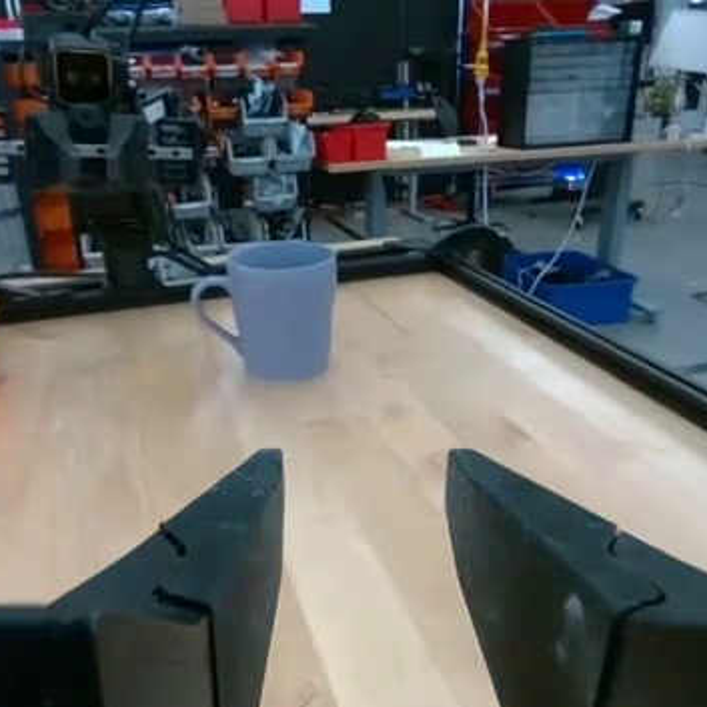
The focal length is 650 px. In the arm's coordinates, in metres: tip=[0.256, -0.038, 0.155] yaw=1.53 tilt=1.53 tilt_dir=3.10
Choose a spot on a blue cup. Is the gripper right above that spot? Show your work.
Blue cup: at (277, 281)
Going straight down, the gripper lands: below the picture
Gap right in the picture: about -0.031 m
Gap up in the picture: about 0.377 m
Picture right, in the arm's axes = (cos(yaw), sin(yaw)) = (cos(1.53), sin(1.53)) = (0.041, 0.999)
Picture up, in the arm's axes = (-sin(yaw), cos(yaw)) = (-0.999, 0.041)
Move = gap right * picture right + gap up * picture up = -0.031 * (0.041, 0.999) + 0.377 * (-0.999, 0.041) = (-0.378, -0.016) m
New position = tip + move = (0.256, -0.038) + (-0.378, -0.016) = (-0.122, -0.054) m
Length of the move = sqrt((-0.378)^2 + (-0.016)^2) = 0.378 m
Lined up (within 0.02 m)? 0.378 >= 0.02, so no
